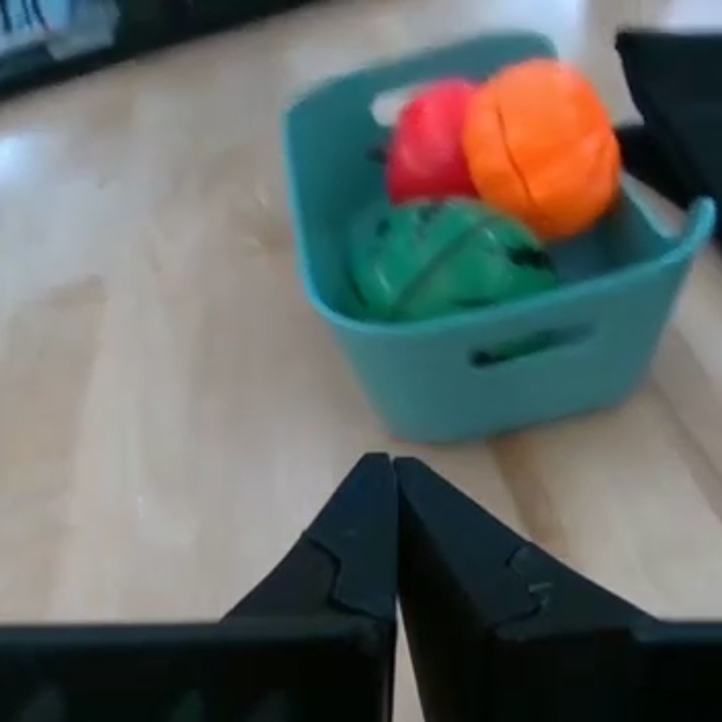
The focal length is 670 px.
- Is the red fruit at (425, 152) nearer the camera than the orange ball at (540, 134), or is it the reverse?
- the orange ball
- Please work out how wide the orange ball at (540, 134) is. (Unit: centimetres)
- around 4.1 centimetres
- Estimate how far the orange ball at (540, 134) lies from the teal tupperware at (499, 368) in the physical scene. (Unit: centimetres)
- around 7.0 centimetres
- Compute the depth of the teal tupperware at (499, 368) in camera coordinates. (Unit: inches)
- around 6.8 inches
